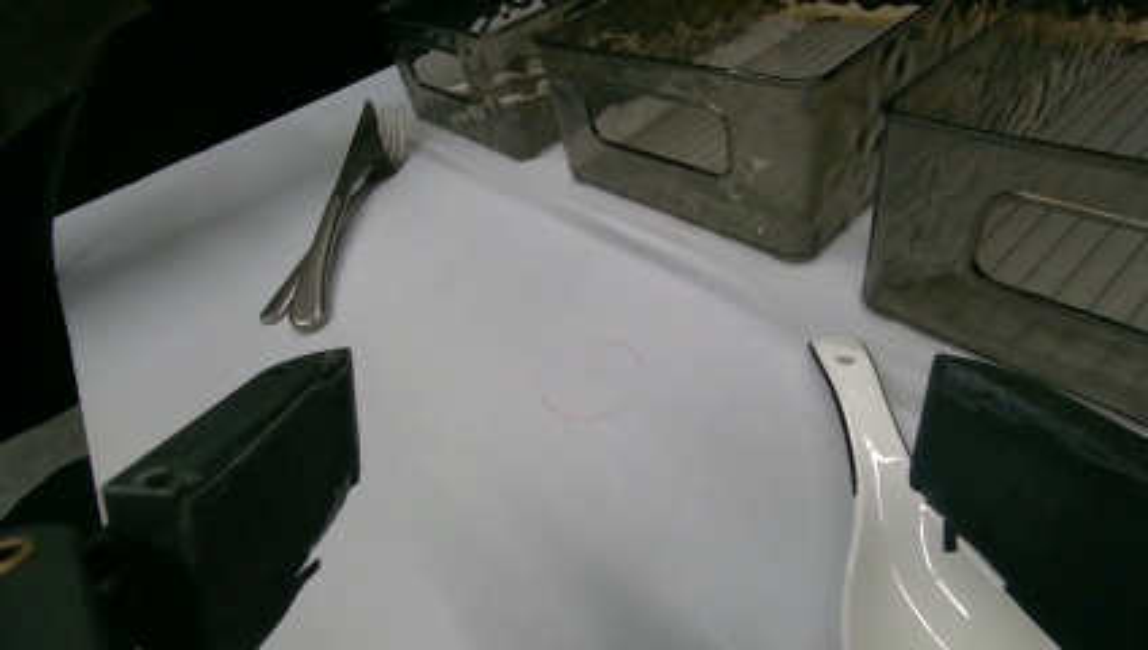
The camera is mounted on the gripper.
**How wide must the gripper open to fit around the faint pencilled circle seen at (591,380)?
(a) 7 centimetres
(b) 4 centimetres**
b

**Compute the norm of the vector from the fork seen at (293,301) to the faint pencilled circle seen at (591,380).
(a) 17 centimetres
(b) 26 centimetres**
a

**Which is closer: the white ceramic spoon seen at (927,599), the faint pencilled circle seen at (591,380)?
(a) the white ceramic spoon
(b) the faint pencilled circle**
a

